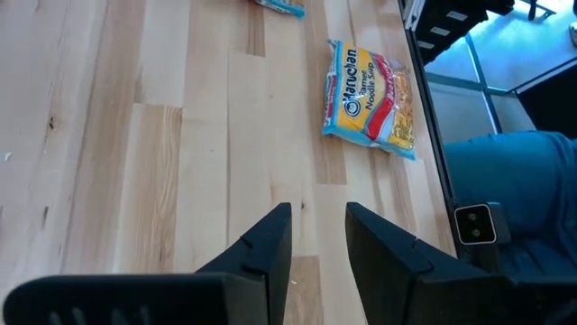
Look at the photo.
At what distance from the camera does the surface at (322,214) appear?
(A) 17.7 centimeters
(B) 30.7 centimeters
B

From this vantage point, how far off is the surface at (320,299)?
(A) 15.9 centimeters
(B) 27.6 centimeters
B

Tell me the distance from the camera to the surface at (59,257).
(A) 21.5 centimeters
(B) 12.0 centimeters
A

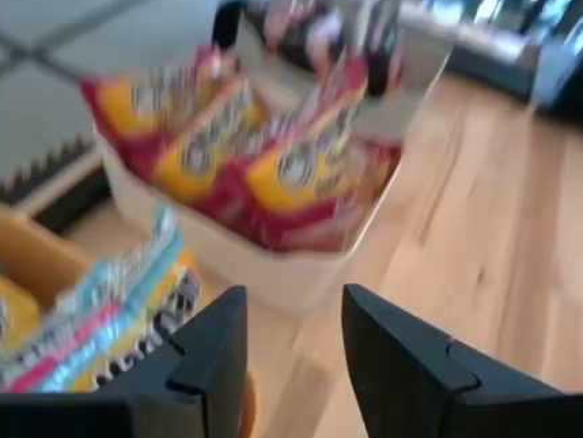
At what distance from the camera does the surface at (59,358) appear?
(A) 7.9 centimeters
(B) 16.2 centimeters
B

From this vantage point, how far off is the surface at (178,31)?
(A) 128.8 centimeters
(B) 221.5 centimeters
(C) 43.6 centimeters
(D) 74.9 centimeters
B

Tell me the distance from the camera to the surface at (83,212).
(A) 33.9 centimeters
(B) 61.8 centimeters
(C) 112.5 centimeters
A

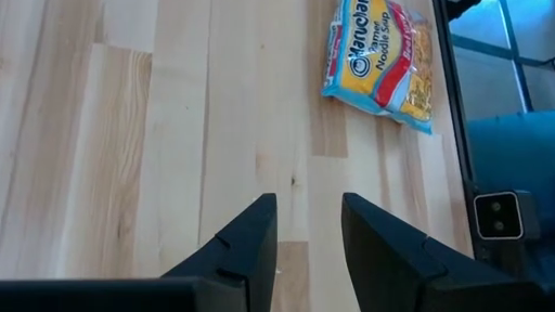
At what distance from the camera does the surface at (97,90) appear?
(A) 25.7 centimeters
(B) 38.9 centimeters
(C) 89.1 centimeters
(D) 58.8 centimeters
A

From this vantage point, how far off is the surface at (142,137)?
(A) 102.6 centimeters
(B) 13.2 centimeters
(C) 26.1 centimeters
(D) 51.8 centimeters
C

Tell me the distance from the camera to the surface at (330,224).
(A) 30.2 centimeters
(B) 52.1 centimeters
A

